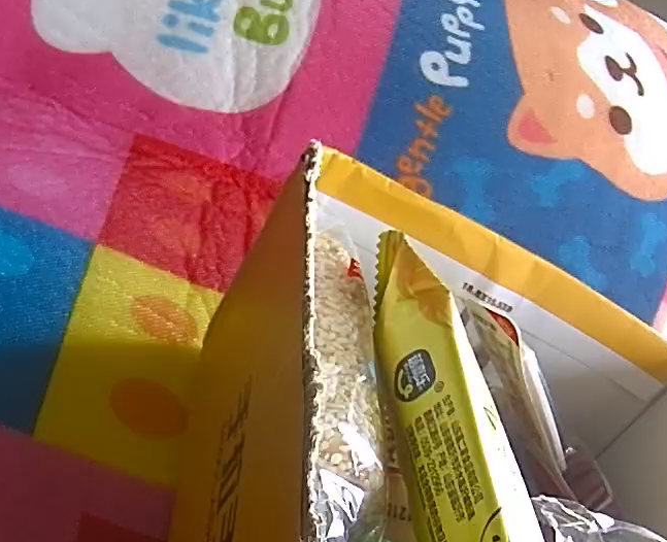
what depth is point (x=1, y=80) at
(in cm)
32.2 cm
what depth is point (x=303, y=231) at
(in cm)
15.8 cm
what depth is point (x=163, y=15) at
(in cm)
34.2 cm
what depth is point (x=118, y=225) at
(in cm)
28.0 cm
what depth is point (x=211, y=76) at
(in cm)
35.0 cm
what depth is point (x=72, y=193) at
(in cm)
28.4 cm
